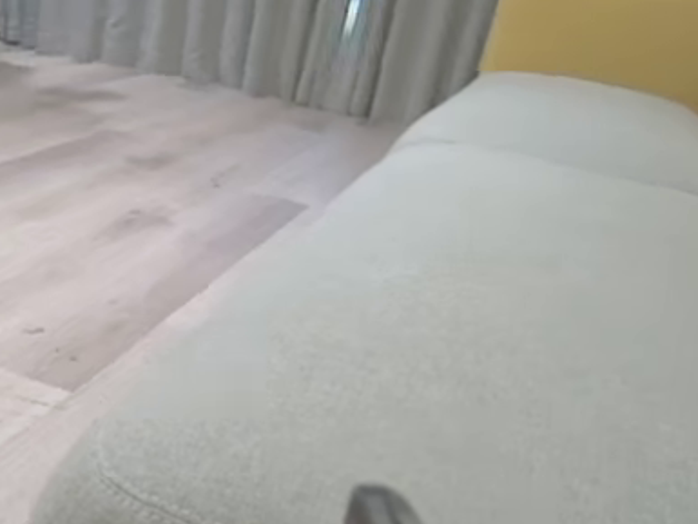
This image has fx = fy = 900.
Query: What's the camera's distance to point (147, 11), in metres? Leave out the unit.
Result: 3.701
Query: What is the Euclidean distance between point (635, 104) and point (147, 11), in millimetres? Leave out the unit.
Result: 2139
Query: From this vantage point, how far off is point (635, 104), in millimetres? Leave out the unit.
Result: 2230
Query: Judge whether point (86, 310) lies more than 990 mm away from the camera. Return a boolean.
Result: True
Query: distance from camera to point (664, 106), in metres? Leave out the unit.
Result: 2.367
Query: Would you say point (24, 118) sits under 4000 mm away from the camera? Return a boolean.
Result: True
